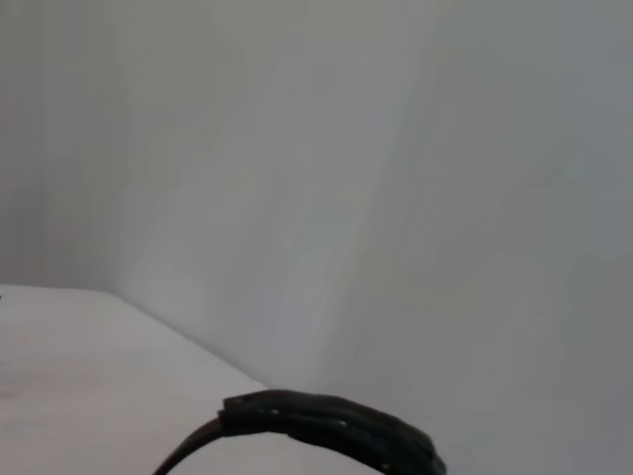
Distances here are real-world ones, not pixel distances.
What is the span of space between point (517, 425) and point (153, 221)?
562 millimetres

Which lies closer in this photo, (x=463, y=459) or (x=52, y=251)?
(x=463, y=459)

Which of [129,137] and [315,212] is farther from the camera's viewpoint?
[129,137]

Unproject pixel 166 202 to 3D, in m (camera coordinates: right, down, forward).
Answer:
(-0.214, -0.050, 0.821)

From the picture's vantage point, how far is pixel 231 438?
0.504 meters

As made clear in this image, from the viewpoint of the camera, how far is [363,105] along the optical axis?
1.973 ft

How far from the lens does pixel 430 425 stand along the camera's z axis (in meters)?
0.529

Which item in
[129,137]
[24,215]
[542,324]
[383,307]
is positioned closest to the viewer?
[542,324]

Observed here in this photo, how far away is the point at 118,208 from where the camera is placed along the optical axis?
0.908 metres

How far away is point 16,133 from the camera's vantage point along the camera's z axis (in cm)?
118.2

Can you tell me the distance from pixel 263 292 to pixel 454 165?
0.273 metres

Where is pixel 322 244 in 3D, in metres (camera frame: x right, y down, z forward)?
(0.000, 0.006, 0.631)

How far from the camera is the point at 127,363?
622 mm

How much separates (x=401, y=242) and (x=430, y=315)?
0.074 meters

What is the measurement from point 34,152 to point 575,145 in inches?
38.94

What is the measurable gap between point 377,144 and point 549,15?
188 millimetres

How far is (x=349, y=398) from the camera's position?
59.3 cm

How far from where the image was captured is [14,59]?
3.891ft

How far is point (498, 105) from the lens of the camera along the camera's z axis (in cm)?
50.3

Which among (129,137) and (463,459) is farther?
(129,137)

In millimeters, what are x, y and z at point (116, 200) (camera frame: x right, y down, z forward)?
(-314, -59, 914)

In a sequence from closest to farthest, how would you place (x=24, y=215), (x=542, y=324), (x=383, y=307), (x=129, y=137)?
(x=542, y=324)
(x=383, y=307)
(x=129, y=137)
(x=24, y=215)

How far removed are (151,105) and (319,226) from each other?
1.214 feet
